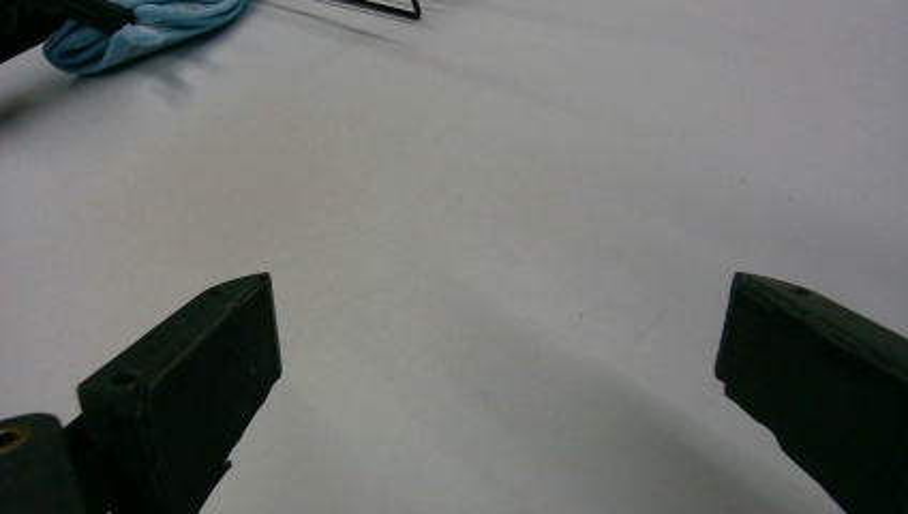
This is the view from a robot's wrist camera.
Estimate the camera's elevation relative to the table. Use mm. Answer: 135 mm.
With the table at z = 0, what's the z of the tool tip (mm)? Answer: 43 mm.
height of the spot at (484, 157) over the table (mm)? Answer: 0 mm.
